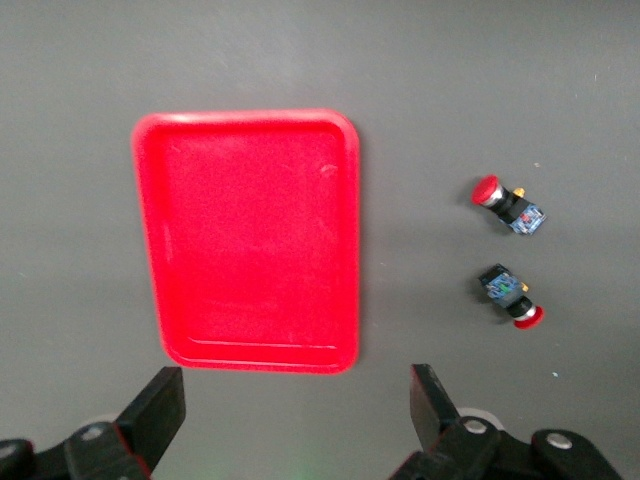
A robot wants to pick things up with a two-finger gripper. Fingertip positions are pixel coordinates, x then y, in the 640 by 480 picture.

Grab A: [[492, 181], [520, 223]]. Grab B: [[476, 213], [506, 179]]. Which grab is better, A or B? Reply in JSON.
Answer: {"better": "B", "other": "too_narrow"}

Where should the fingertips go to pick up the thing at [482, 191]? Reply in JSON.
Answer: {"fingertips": [[489, 224], [524, 180]]}

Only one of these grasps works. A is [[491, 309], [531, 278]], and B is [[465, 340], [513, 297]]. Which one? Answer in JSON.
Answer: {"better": "A", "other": "finger_hits_object"}

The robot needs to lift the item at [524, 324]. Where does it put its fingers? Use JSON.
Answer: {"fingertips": [[490, 307], [530, 279]]}

